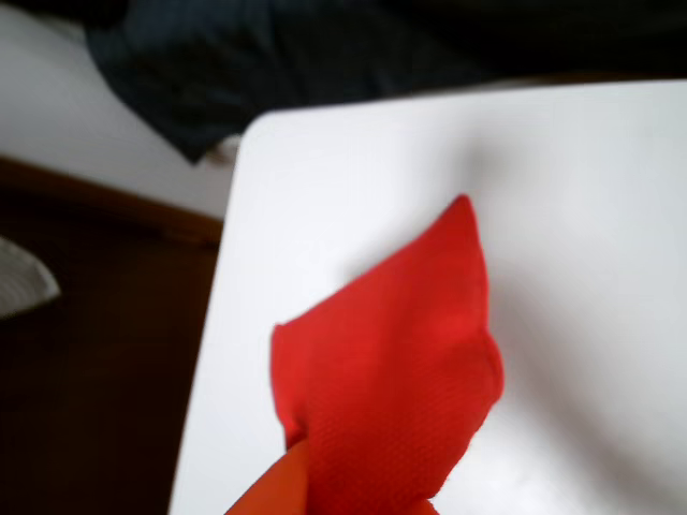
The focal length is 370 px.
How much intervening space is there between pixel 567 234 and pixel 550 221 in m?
0.013

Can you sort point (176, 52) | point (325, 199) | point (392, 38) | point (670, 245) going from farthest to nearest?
point (176, 52) > point (392, 38) > point (325, 199) > point (670, 245)

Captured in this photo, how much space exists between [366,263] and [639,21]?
0.293 metres

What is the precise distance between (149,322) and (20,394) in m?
0.216

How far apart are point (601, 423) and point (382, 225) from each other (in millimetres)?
181

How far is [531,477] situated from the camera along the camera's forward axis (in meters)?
0.225

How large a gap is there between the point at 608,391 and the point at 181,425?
57.5cm

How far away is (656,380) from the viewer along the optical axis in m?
0.209

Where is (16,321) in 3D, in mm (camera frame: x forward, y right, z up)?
(484, -424, -75)

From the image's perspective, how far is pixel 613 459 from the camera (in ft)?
0.692

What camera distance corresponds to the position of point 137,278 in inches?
26.60

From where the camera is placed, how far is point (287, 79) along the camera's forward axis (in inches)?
19.30

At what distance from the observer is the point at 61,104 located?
590mm

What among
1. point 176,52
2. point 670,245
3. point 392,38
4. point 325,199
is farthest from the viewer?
point 176,52

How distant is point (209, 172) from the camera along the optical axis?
0.818 metres

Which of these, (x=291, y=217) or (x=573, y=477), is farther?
(x=291, y=217)

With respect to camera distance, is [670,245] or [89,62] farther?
[89,62]

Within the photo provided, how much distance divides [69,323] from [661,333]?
2.168 ft

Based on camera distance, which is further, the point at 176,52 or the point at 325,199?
the point at 176,52

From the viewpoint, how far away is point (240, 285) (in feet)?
0.995

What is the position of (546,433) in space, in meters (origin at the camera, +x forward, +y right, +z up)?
(0.225, 0.124, -0.102)

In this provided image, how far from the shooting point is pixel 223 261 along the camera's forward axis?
31.0cm

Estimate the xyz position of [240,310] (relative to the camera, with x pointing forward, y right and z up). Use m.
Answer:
(0.300, -0.080, -0.038)
